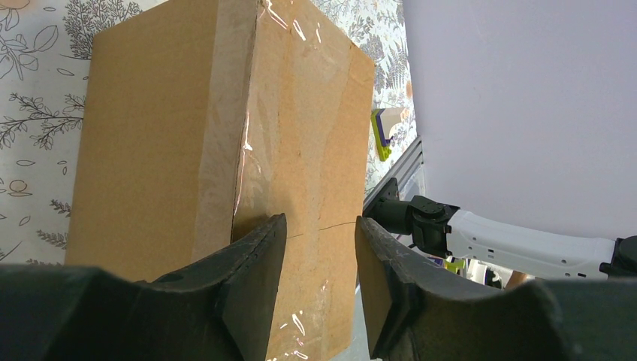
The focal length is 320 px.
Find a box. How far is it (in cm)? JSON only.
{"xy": [226, 129], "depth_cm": 13.2}
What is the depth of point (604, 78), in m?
0.598
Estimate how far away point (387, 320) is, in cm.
7.5
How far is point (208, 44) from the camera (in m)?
0.142
